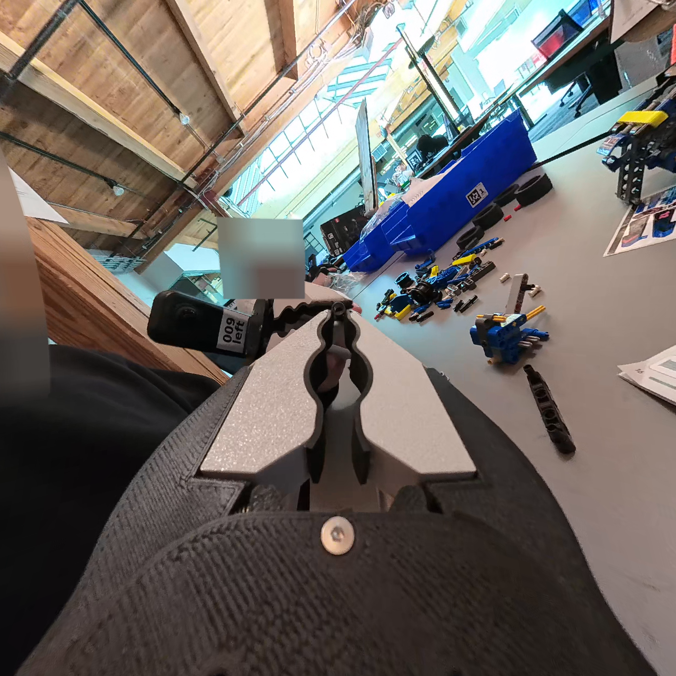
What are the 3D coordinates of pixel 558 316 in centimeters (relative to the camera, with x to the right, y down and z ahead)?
(16.6, -1.6, 21.3)

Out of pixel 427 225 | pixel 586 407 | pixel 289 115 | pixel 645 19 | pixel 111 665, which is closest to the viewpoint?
pixel 111 665

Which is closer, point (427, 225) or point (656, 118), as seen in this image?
point (656, 118)

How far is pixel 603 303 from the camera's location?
193 mm

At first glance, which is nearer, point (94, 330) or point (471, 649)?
point (471, 649)

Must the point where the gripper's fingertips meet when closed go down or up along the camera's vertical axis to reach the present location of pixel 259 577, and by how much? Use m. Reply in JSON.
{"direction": "down", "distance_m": 0.052}

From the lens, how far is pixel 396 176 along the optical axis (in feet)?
14.549

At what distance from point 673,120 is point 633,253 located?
0.107 meters

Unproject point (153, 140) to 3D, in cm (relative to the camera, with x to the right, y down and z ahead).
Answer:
(-236.0, -252.7, 363.2)

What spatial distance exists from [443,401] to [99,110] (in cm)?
405.3

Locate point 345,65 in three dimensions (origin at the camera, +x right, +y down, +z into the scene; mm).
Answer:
(117, -4398, 4580)

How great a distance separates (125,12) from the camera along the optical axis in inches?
95.05

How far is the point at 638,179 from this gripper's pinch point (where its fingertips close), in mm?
297

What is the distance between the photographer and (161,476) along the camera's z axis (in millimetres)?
62

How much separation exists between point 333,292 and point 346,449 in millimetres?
174

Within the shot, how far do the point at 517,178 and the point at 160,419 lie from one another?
0.740 metres

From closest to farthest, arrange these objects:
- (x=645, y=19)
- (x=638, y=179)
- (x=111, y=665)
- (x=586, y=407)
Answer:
1. (x=111, y=665)
2. (x=586, y=407)
3. (x=638, y=179)
4. (x=645, y=19)

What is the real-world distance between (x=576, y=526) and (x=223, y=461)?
0.476 ft

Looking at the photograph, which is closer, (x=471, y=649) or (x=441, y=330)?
(x=471, y=649)

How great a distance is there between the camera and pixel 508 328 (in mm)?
201

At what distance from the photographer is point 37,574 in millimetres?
172

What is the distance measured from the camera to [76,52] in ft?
7.773

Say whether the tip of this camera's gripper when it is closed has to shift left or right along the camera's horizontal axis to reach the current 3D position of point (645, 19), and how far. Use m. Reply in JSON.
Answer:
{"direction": "right", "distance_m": 0.309}

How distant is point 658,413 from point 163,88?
4684 mm

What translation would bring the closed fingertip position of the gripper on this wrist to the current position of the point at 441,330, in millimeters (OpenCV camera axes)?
(118, 6, 172)

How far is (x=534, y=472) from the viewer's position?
6.4 centimetres

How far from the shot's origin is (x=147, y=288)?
470.7 cm
